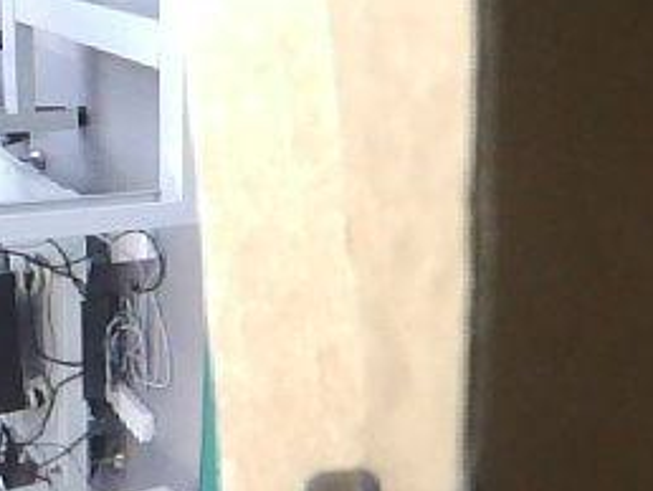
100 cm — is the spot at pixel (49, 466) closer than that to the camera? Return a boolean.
false
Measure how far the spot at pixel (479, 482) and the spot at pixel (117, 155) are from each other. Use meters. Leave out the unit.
2.90
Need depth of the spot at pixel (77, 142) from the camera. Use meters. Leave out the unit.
3.15
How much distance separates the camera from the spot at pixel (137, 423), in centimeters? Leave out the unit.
280
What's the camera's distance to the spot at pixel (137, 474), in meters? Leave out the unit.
2.87
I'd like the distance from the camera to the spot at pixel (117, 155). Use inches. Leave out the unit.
116
